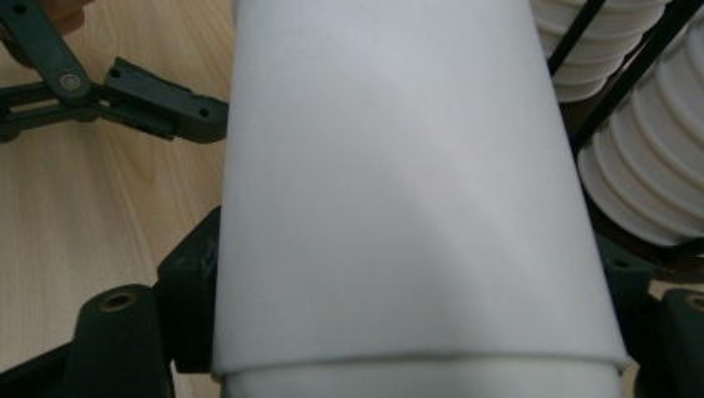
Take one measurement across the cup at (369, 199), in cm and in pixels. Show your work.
Real size ≈ 7.4 cm
Edge pixels: (223, 199), (583, 199)
Size in the image = 583 − 223 = 360 px
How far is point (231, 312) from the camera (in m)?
0.07
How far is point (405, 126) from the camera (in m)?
0.06
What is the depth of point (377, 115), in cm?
6.4
